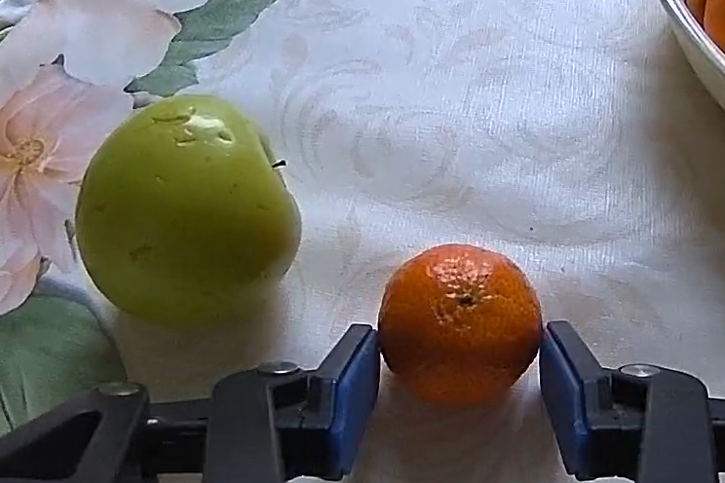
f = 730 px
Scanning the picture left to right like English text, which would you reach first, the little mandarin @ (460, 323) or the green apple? the green apple
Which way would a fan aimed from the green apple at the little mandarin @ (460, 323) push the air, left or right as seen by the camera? right
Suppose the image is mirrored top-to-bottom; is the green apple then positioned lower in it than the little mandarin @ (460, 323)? yes
